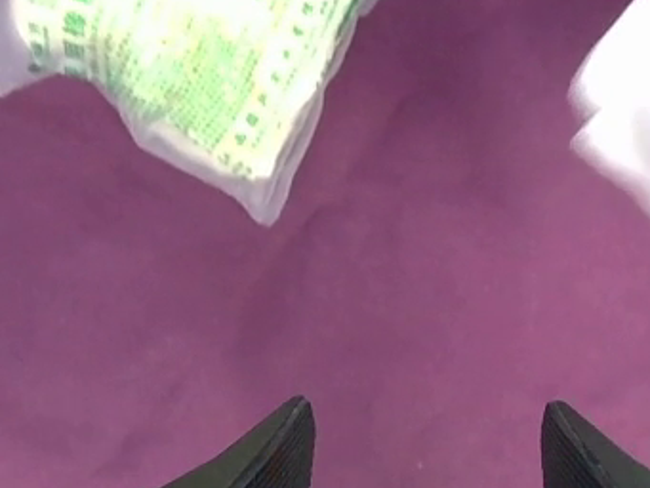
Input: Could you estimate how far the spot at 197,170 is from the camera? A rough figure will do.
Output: Roughly 26 centimeters.
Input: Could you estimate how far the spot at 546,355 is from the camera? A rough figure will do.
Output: Roughly 29 centimeters.
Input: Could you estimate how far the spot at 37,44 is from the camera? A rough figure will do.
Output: Roughly 22 centimeters.
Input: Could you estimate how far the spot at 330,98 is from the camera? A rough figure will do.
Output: Roughly 27 centimeters.
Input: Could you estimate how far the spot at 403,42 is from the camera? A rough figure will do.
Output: Roughly 27 centimeters.
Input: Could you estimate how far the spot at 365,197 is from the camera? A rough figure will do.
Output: Roughly 28 centimeters.
